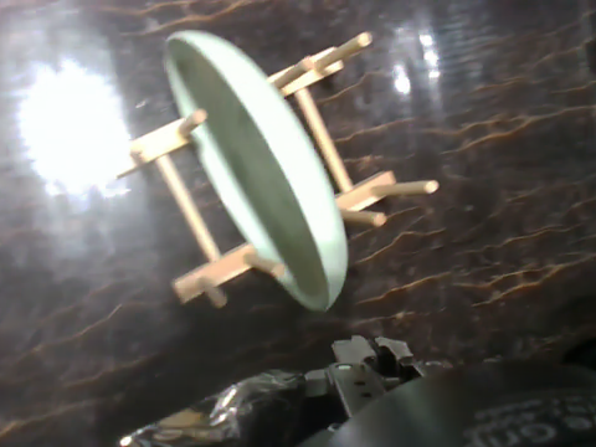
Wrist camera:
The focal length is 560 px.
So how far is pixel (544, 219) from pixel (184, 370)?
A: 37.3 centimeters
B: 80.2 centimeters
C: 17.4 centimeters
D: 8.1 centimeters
A
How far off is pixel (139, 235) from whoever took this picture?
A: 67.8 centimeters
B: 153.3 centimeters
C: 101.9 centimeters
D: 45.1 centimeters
D
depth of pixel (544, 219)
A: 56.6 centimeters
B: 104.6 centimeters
A
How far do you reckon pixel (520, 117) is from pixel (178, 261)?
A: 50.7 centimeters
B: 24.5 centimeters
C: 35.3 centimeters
C
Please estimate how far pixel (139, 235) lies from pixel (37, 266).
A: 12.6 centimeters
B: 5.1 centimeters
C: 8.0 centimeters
C
